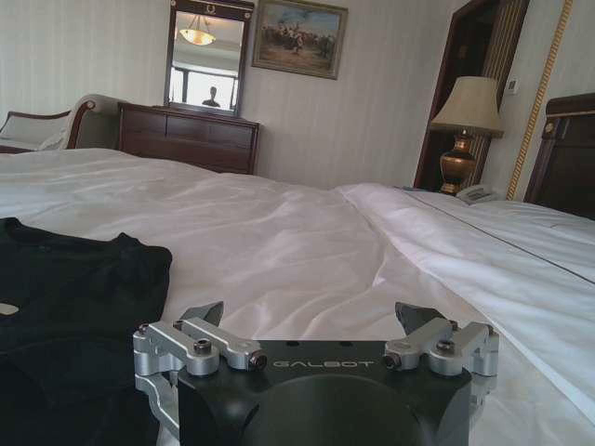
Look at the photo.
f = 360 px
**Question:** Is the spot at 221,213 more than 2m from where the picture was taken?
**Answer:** no

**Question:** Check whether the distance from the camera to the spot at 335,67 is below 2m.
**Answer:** no

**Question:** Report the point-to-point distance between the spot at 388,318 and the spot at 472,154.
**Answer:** 2.327m

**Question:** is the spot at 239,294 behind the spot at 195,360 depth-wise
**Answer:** yes

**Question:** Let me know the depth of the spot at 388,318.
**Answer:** 0.431m

